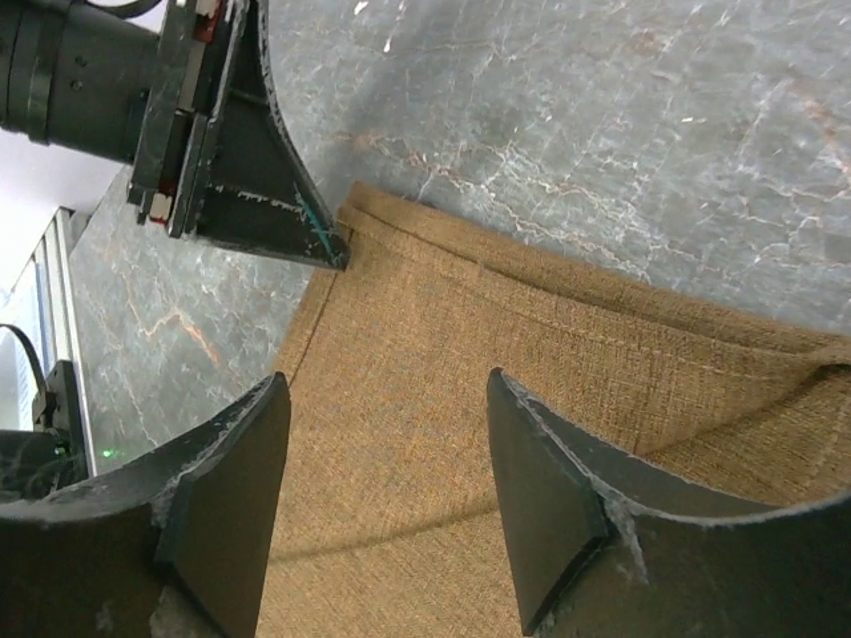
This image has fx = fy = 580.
Measure the sideways offset of the plain brown soft-cloth napkin at <754, 402> from the jaws.
(1) right by 4 inches
(2) left by 4 inches
1
